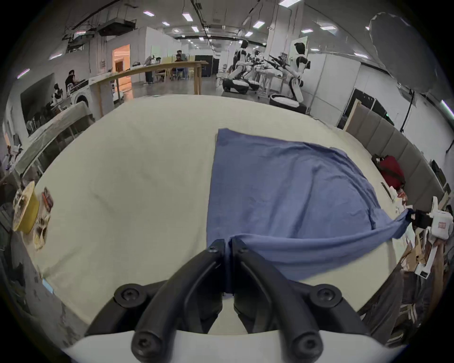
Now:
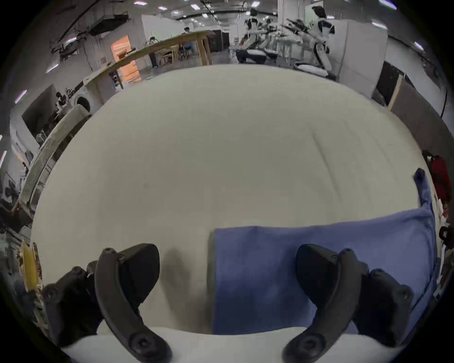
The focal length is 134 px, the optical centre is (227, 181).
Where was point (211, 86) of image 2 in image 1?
[205, 112]
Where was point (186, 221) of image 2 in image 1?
[200, 154]
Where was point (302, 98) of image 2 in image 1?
[255, 123]
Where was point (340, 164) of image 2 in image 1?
[263, 146]
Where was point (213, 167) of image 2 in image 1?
[209, 143]
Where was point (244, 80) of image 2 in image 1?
[224, 111]
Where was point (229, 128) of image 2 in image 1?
[215, 133]
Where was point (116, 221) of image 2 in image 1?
[165, 156]
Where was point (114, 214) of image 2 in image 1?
[163, 154]
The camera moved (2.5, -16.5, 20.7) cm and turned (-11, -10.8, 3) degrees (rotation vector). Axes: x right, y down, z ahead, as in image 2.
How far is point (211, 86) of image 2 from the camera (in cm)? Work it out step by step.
Match in image 1: (205, 112)
Lens distortion: too large to triangulate
Depth ≈ 30.0 cm
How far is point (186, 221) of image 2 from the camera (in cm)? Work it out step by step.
Match in image 1: (200, 154)
Lens distortion: small
With the camera's turn undone = (200, 154) rotated by (11, 10.8, -3) degrees = (223, 128)
Disparity in y = 128 - 221 = -93 px
Pixels from centre = 128 - 181 = -53 px
Depth = (focal length · move down - pixels from centre · move ahead) / disparity = (134 · (-16.5) - (-53) · 20.7) / (-93) = (-2211 - (-1097.1)) / (-93) = -1113.9 / (-93) = 12.0 cm
